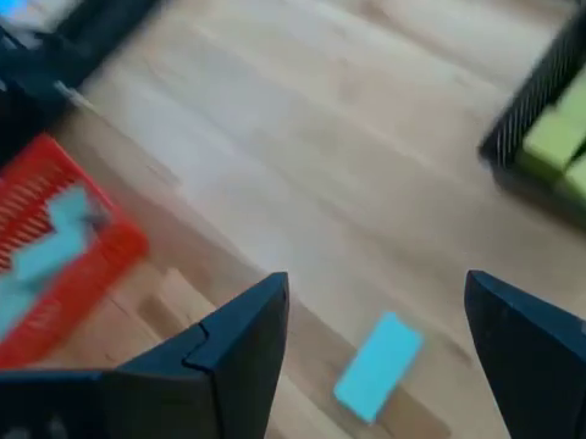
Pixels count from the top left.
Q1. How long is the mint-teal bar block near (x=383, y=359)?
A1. 0.061 m

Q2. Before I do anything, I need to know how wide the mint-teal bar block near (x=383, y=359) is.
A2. 0.030 m

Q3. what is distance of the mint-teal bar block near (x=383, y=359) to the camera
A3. 0.248 m

